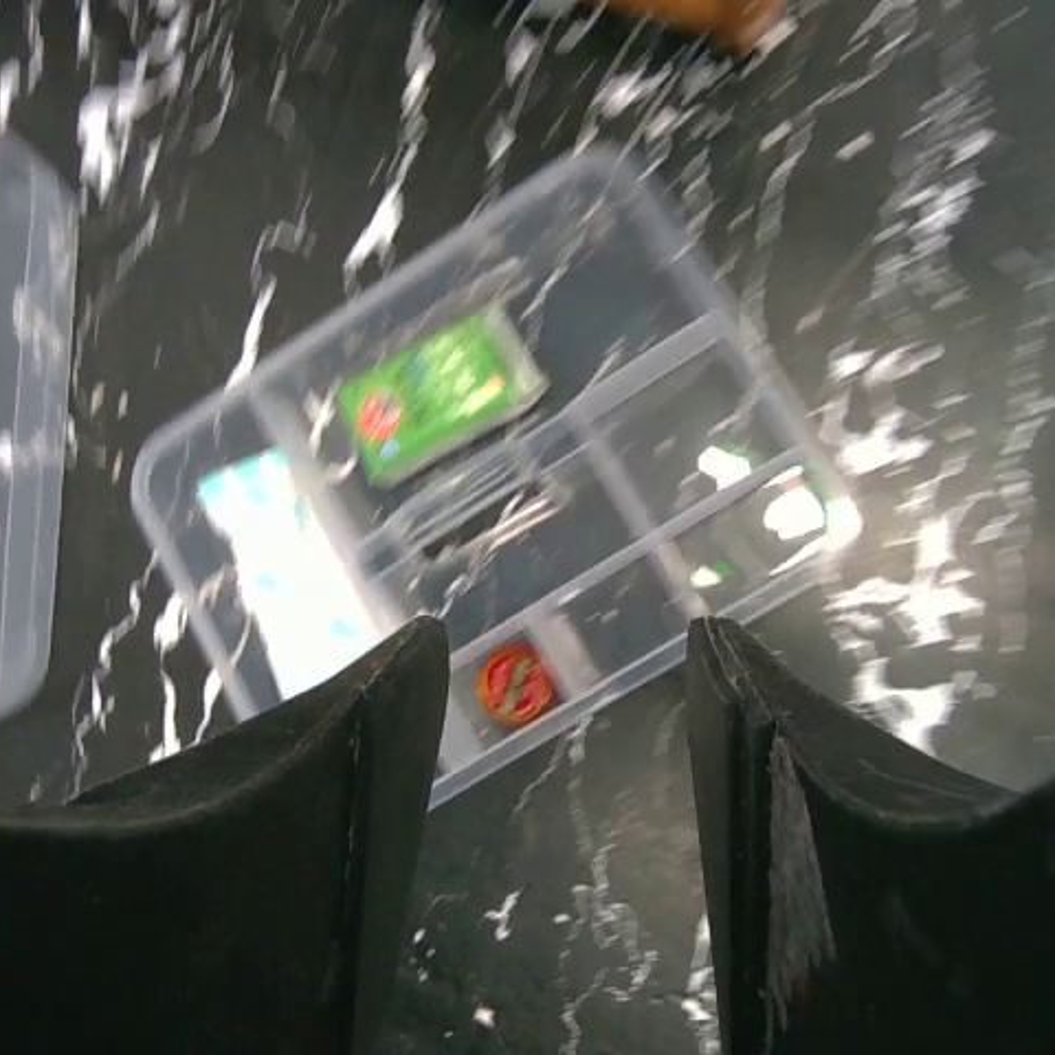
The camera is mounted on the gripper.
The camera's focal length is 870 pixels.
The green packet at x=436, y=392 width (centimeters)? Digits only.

3.8

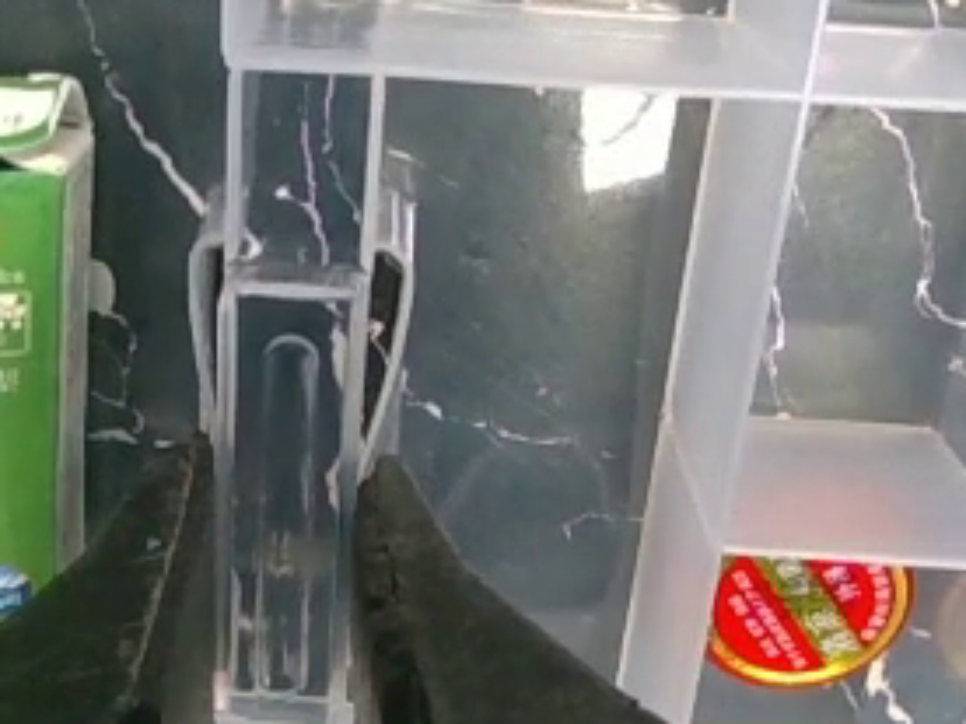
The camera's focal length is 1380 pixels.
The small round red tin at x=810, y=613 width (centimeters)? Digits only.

2.3

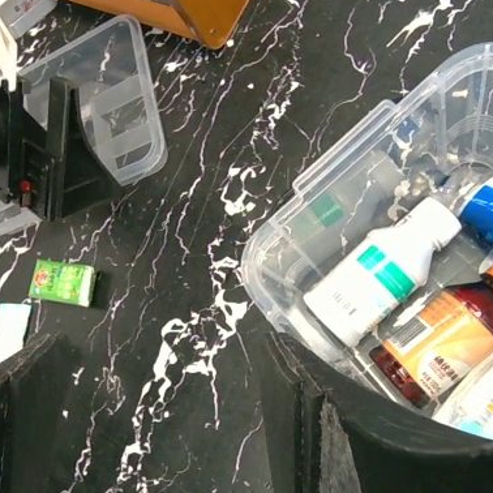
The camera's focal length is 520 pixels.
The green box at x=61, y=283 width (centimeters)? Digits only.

3.6

